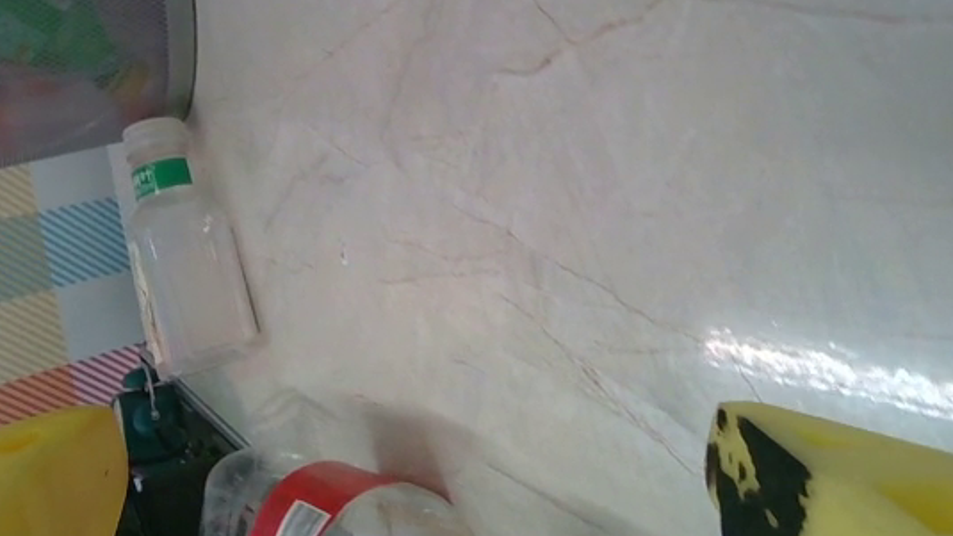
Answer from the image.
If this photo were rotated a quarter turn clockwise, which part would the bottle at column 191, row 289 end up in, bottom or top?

top

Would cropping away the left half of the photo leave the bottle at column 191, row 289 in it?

no

